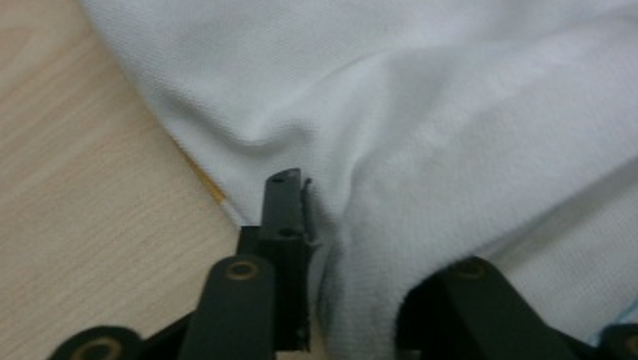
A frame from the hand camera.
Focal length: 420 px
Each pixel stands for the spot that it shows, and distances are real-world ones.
(1) From the spot at pixel (556, 253), how far is the spot at pixel (430, 131)?
Solution: approximately 0.043 metres
(2) From the camera's point of view, is the spot at pixel (435, 211) or the spot at pixel (596, 194) farther away?
Solution: the spot at pixel (596, 194)
(3) How far off is the spot at pixel (271, 184) from whoever took this picture?
Solution: approximately 0.094 metres
(4) For this image, is the spot at pixel (430, 131) less than 0.19 metres away from the camera? Reply YES or NO.
Solution: YES
